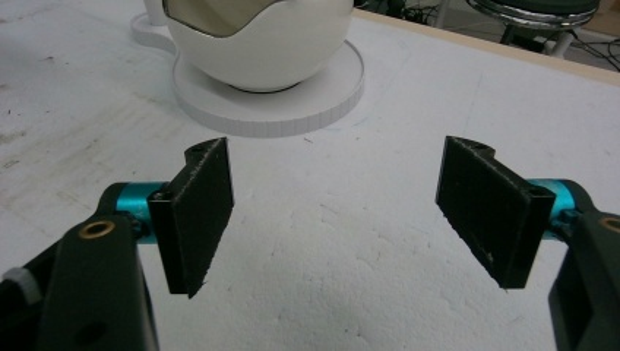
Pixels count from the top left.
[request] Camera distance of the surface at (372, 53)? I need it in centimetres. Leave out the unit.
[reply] 32.4
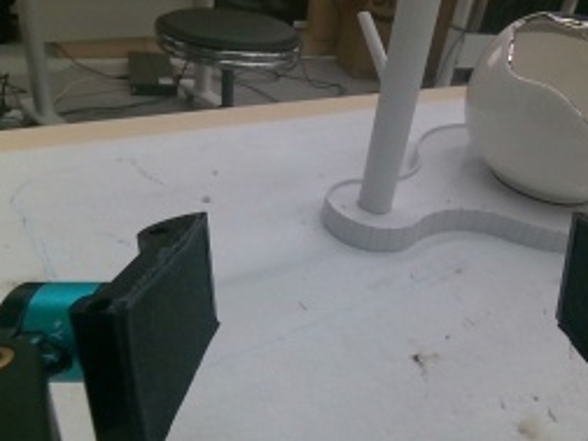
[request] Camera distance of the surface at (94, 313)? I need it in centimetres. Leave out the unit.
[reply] 6.9
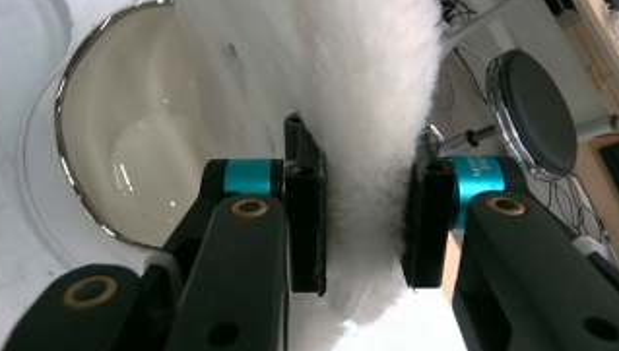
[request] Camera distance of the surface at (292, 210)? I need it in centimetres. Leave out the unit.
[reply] 8.7
